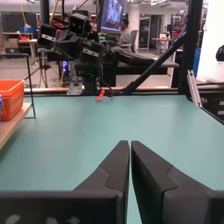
From the viewpoint of this photo, pixel [172, 190] is 58 millimeters away.
The distance from the camera to pixel [157, 126] exceeds that to pixel [99, 158] by 95 millimeters.
From the camera's viewpoint, the farther of pixel [90, 151] and pixel [70, 124] is pixel [70, 124].
From where the picture was taken, pixel [41, 148] is about 353 millimeters away.
The distance from the camera to pixel [223, 140] is 381 millimeters.
